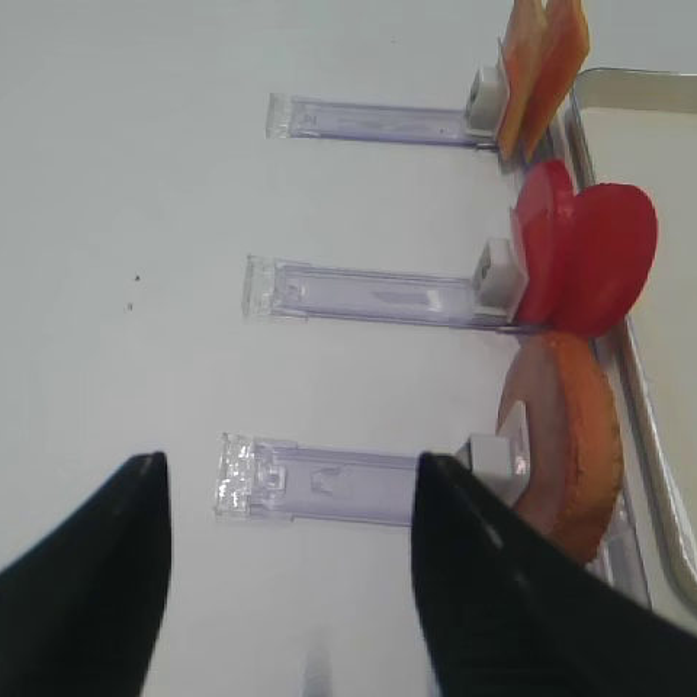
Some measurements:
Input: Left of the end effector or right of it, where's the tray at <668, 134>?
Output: Right.
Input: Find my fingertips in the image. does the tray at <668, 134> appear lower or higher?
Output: Higher.
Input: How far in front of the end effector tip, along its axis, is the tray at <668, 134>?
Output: Around 30.9 cm.
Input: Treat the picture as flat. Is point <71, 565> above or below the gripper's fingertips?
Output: Below.
